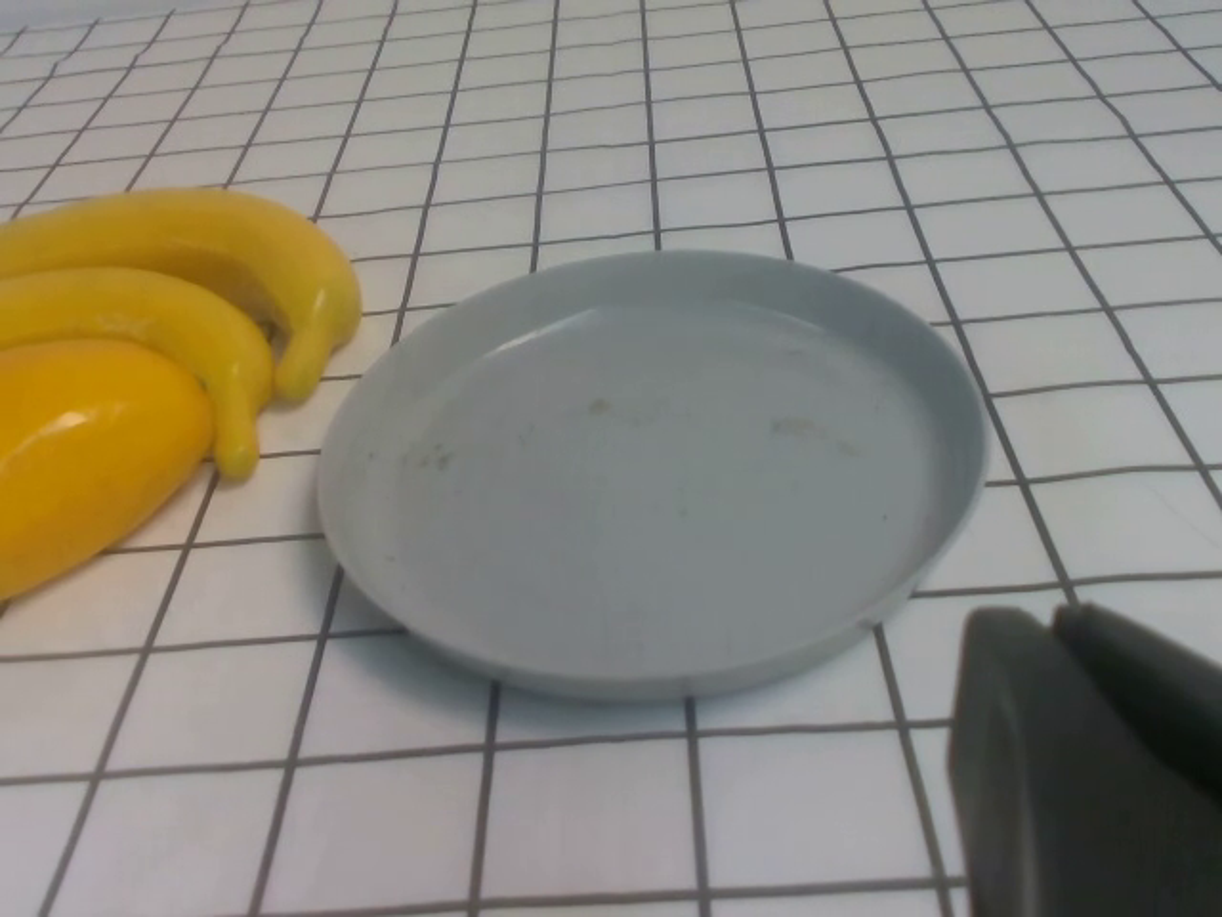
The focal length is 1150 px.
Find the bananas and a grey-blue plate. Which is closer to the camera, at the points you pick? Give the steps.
Bananas: at (174, 241), depth ≈ 43.8 cm
Grey-blue plate: at (659, 469), depth ≈ 35.1 cm
Compare the depths: 35.1 < 43.8
Closer to the camera: grey-blue plate
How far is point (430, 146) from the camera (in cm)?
54.3
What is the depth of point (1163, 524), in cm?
31.4
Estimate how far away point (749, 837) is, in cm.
25.7
